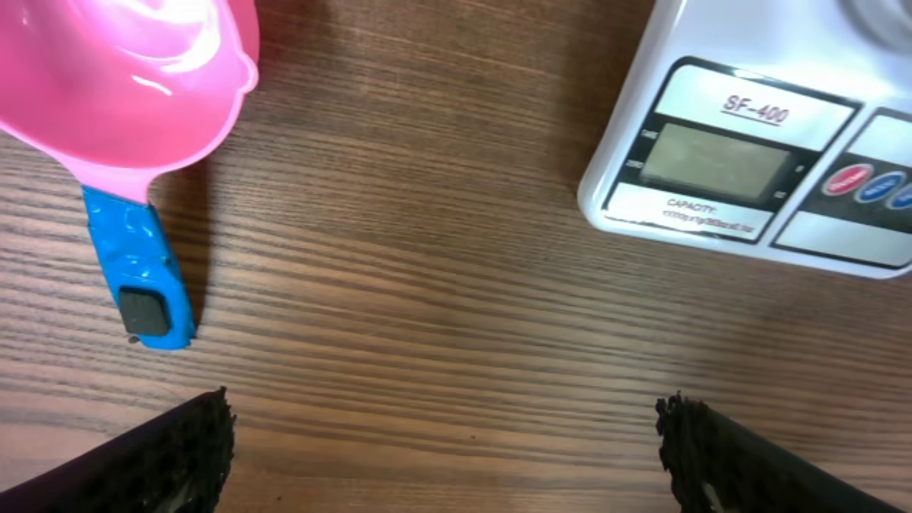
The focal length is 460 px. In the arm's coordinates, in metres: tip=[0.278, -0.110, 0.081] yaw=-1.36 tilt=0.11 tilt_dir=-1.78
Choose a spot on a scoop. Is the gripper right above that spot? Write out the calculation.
Scoop: pixel (131, 70)
Spot straight below the gripper: (430, 227)
Error right in the image ≈ -0.087 m
Error up in the image ≈ 0.058 m
Image right, in the arm's axes = (cos(yaw), sin(yaw)) = (cos(-1.36), sin(-1.36)) = (0.209, -0.978)
Image up, in the arm's axes = (-sin(yaw), cos(yaw)) = (0.978, 0.209)
Move = error right × image right + error up × image up = -0.087 × (0.209, -0.978) + 0.058 × (0.978, 0.209) = (0.039, 0.097) m
New position = tip + move = (0.278, -0.110) + (0.039, 0.097) = (0.317, -0.013) m
Length of the move = √(0.039² + 0.097²) = 0.105 m
Lined up (within 0.02 m)? 0.105 ≥ 0.02, so no
